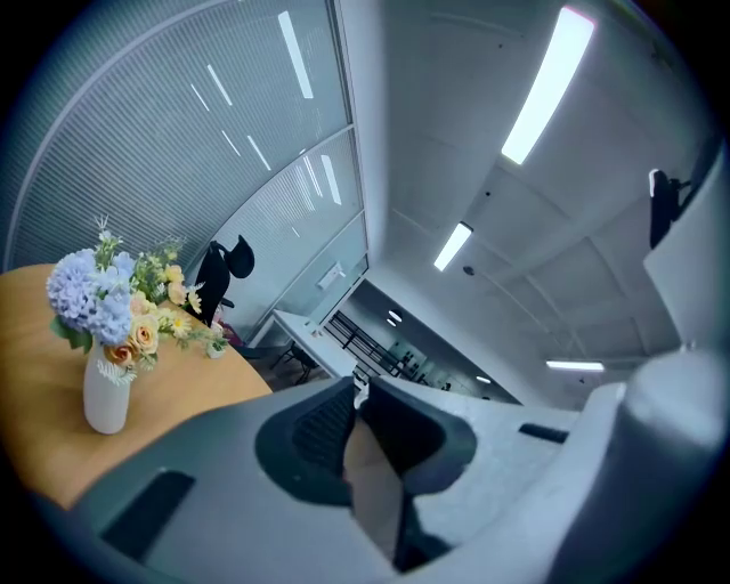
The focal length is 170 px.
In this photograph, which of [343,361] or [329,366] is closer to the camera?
[329,366]

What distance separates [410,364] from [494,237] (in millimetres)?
3921

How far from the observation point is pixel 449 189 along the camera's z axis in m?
2.165

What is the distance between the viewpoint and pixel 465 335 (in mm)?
3527

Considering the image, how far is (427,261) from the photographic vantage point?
391.4 centimetres

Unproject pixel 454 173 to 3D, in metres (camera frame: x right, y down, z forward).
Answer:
(1.234, -1.595, 1.907)

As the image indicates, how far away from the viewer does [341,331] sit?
503.1 cm

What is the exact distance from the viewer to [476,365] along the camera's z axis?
3.361m

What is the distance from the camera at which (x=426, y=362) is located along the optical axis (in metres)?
4.694

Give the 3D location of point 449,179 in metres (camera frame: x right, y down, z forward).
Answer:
(1.220, -1.579, 2.029)

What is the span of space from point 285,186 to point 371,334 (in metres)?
4.476

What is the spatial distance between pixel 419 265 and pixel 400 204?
1581 mm

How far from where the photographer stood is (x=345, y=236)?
2.203 m

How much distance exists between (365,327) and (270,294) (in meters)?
3.655

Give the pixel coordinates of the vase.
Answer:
[106, 399]

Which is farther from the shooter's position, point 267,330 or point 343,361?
point 343,361

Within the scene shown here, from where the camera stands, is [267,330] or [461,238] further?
[461,238]

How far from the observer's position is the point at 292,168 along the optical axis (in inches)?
39.67
